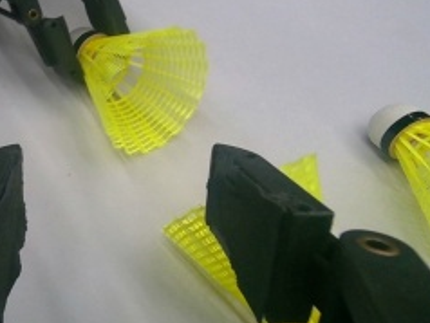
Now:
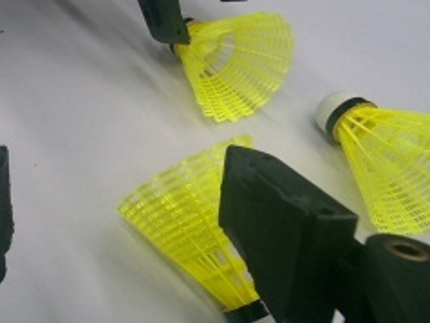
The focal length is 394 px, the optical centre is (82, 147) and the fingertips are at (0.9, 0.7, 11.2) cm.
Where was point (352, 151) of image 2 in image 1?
[415, 170]
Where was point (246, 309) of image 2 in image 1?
out of view
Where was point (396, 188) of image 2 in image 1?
out of view
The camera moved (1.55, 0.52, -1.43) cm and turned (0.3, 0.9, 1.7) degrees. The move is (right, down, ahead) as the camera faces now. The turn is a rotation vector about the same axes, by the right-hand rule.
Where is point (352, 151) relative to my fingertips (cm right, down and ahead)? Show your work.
Same point in image 1: (415, 170)
Lens distortion: small
With the camera's turn undone = (415, 170) rotated by (-0.3, -0.9, -1.7) degrees = (405, 162)
Shift in x = 405 − 352 = 53 px
Pixels from centre = 405 − 82 = 323 px
Depth = (focal length × move right − pixels from centre × move ahead) / shift = (394 × 1.55 − 323 × (-1.43)) / 53 = (610.7 − (-461.89)) / 53 = 1072.59 / 53 = 20.2 cm
Right of the camera ≈ 14.0 cm
Down from the camera ≈ 0.2 cm
Offset = (right, down, depth) − fingertips = (14.0, 0.2, 20.2) − (0.9, 0.7, 11.2) = (13.1, -0.5, 9.0) cm
Between the fingers? no
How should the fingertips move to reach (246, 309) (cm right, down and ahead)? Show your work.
Same point in image 1: out of view, so can't triangulate
Depth ≈ 14.3 cm
Right of the camera = (x − centre x) × depth / focal length = (246 − 82) × 14.3 / 394 = 6.0 cm
Down from the camera = (y − centre y) × depth / focal length = (309 − 147) × 14.3 / 394 = 5.9 cm
Offset = (right, down, depth) − fingertips = (6.0, 5.9, 14.3) − (0.9, 0.7, 11.2) = (5.1, 5.2, 3.1) cm
Between the fingers? no
